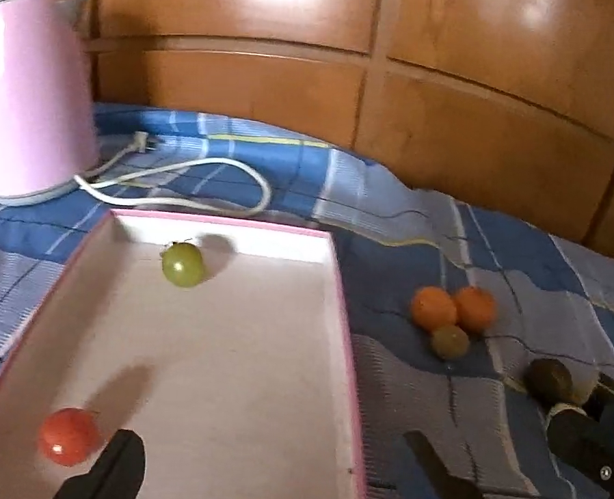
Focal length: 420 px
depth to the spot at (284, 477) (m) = 0.19
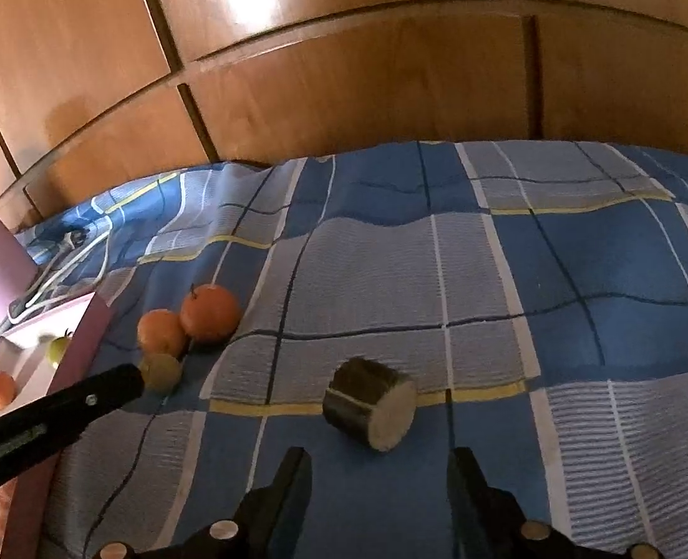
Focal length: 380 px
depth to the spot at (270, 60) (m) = 0.38
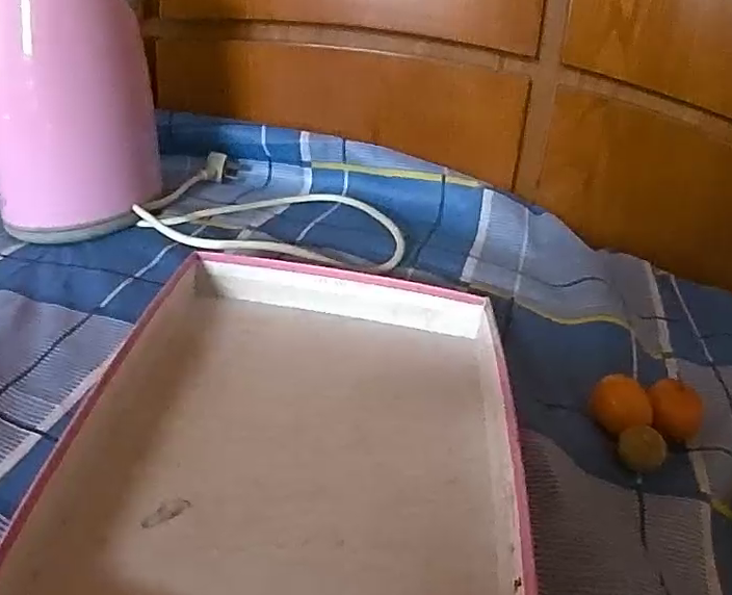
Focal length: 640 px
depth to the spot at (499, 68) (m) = 0.56
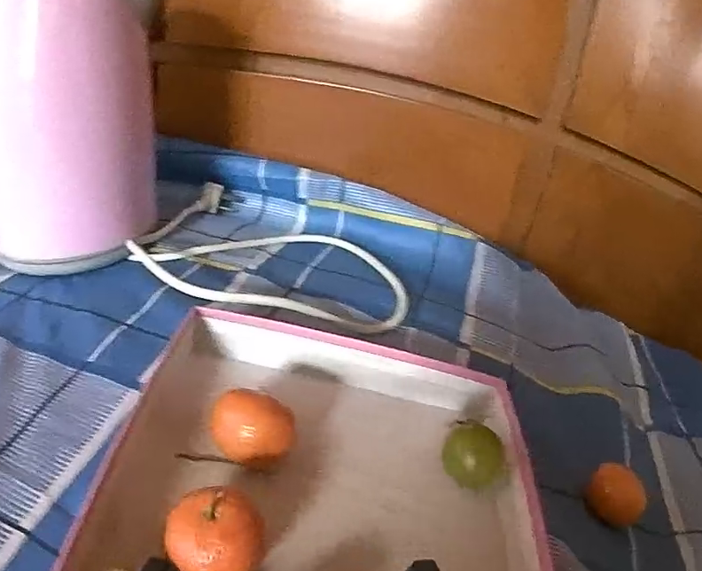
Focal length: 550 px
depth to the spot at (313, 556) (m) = 0.21
